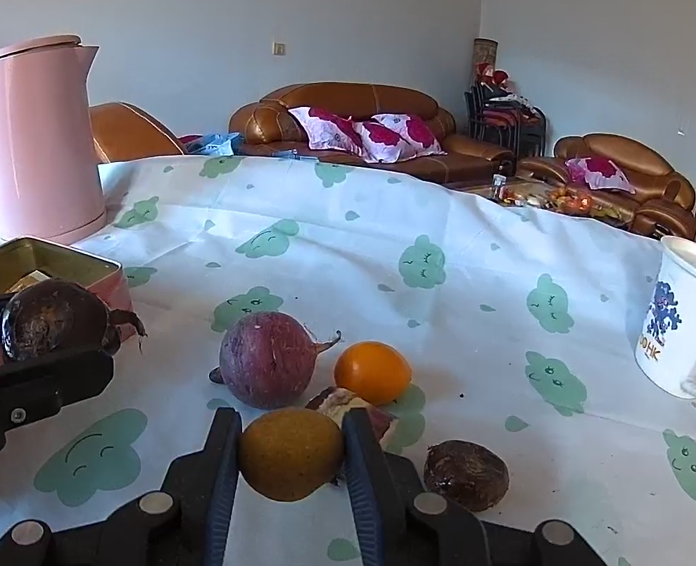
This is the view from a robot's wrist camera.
From where the picture was taken, point <27, 442> is about 16.6 cm away.
From where the picture was taken, point <363, 288> is about 34.0 cm away.
From where the picture was taken, point <105, 53> is about 193.6 cm away.
From where the picture was taken, point <297, 195> is about 43.9 cm away.
From where the picture was taken, point <409, 110> is about 325.9 cm away.
From where the picture was taken, point <176, 100> is about 236.1 cm away.
Point <50, 98> has a depth from the camera of 33.0 cm.
